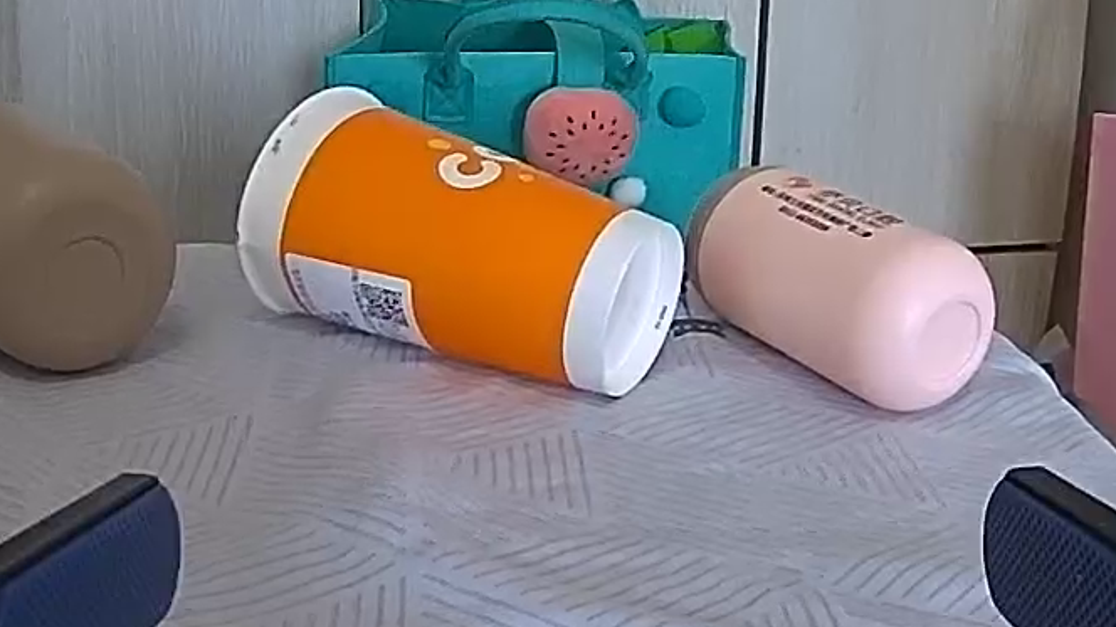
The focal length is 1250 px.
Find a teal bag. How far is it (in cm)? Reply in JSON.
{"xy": [547, 89], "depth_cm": 84.4}
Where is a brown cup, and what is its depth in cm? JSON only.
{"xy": [37, 261], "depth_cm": 36.4}
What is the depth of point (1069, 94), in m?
1.183
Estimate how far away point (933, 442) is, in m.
0.375
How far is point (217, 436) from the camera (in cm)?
35.3
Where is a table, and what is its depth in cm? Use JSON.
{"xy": [395, 543], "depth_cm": 29.6}
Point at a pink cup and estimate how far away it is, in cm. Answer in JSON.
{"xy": [849, 283], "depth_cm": 39.0}
